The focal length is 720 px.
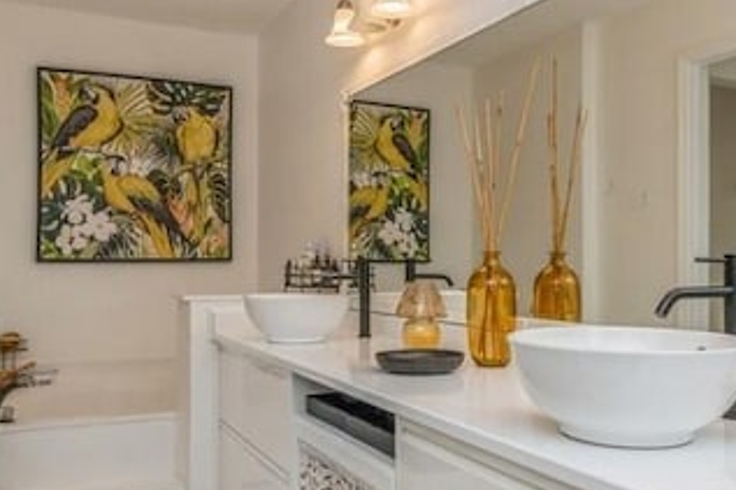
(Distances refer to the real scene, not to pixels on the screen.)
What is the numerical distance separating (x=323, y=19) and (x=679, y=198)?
2.15 metres

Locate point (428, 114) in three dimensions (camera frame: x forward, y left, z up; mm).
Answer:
(2399, -207, 430)

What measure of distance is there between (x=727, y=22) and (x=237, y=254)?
3175 mm

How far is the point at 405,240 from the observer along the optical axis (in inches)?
102

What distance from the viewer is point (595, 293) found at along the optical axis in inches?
66.8

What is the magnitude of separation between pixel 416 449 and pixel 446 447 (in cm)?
11

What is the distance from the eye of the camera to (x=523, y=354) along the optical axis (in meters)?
1.05

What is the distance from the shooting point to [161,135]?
13.0 ft

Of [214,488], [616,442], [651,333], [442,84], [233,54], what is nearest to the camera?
[616,442]

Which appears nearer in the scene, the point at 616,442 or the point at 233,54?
the point at 616,442

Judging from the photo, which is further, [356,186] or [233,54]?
[233,54]

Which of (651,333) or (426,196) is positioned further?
(426,196)

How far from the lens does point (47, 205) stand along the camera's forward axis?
3.73 metres

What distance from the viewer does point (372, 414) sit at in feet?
5.32

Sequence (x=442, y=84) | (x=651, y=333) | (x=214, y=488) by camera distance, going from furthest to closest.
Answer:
1. (x=214, y=488)
2. (x=442, y=84)
3. (x=651, y=333)

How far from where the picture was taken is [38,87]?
374 cm

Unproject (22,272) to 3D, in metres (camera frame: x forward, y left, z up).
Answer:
(3.73, 1.74, -0.15)

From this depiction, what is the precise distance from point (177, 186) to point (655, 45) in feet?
9.70

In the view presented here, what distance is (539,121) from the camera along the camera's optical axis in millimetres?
1903

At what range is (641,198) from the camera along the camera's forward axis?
1.58 m

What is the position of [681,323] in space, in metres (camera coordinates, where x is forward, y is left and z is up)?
(1.47, -0.66, -0.17)

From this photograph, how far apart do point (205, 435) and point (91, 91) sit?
6.72 feet

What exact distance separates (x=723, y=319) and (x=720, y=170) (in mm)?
299
